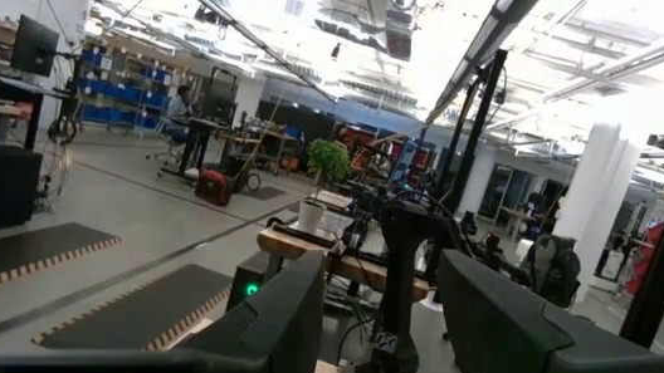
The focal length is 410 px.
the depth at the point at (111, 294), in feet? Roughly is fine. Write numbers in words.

nine feet

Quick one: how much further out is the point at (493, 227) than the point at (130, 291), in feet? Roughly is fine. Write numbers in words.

ten feet

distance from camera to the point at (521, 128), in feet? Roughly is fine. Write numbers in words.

nineteen feet

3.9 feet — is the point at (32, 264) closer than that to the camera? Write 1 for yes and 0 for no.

0

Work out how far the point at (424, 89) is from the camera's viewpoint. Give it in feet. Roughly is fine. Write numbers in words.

nineteen feet

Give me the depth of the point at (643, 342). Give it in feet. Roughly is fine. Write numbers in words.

two feet

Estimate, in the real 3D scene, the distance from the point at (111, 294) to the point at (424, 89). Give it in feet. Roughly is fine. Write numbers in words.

fifteen feet

